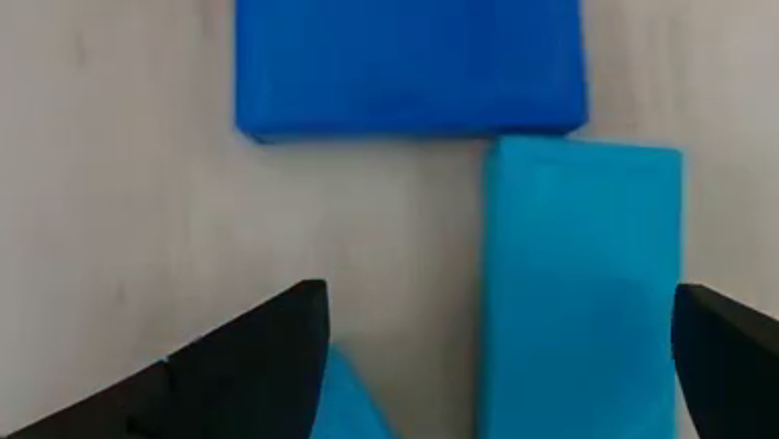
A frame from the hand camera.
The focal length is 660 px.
- If this photo were placed immediately to the right of another photo, would the light blue block near (578, 311) be closer to the join than to this photo's outer edge?
- No.
- In image coordinates where y increases downward, which object has the bigger y value: the darker blue block near (406, 33) or the light blue block near (578, 311)?
- The light blue block.
- Is it accurate to tell a viewer of this photo that the light blue block near (578, 311) sits on the left side of the darker blue block near (406, 33)?
- No.
- If pixel rows were numbered from the bottom of the photo upward, which of the light blue block near (578, 311) or the darker blue block near (406, 33) would sit on a lower-numbered row?
- The light blue block.
